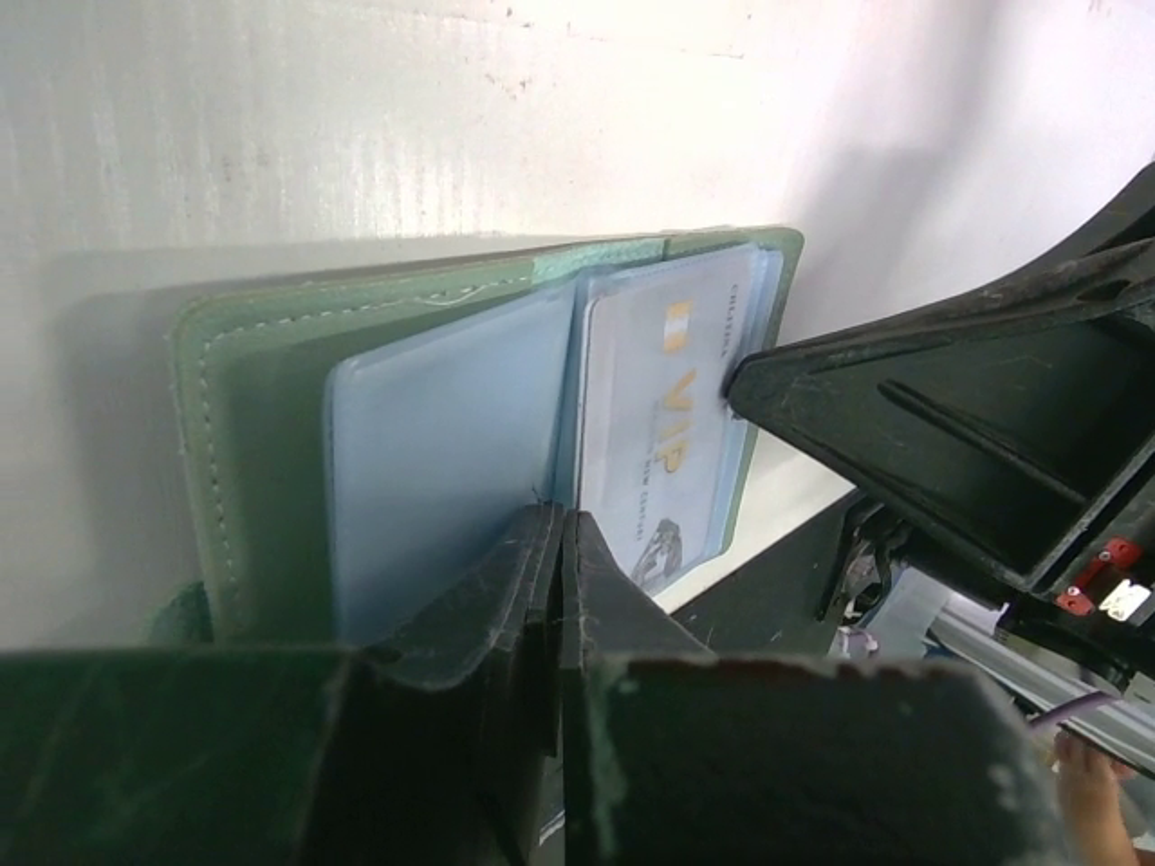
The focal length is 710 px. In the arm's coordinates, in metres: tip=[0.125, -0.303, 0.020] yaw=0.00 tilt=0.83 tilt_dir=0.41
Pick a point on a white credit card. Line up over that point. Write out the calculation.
White credit card: pixel (666, 397)
Where the gripper would land: (528, 493)
Gap right in the picture ≈ 0.035 m
Gap up in the picture ≈ 0.014 m
Picture right, in the arm's axes = (cos(yaw), sin(yaw)) = (cos(0.00), sin(0.00)) = (1.000, 0.000)
Picture up, in the arm's axes = (-sin(yaw), cos(yaw)) = (0.000, 1.000)
Move = gap right * picture right + gap up * picture up = 0.035 * (1.000, 0.000) + 0.014 * (0.000, 1.000) = (0.035, 0.014) m
Target = tip + move = (0.125, -0.303) + (0.035, 0.014) = (0.160, -0.289) m
Length of the move = sqrt(0.035^2 + 0.014^2) = 0.038 m
Lined up to begin with (within 0.02 m)? 0.038 >= 0.02, so no
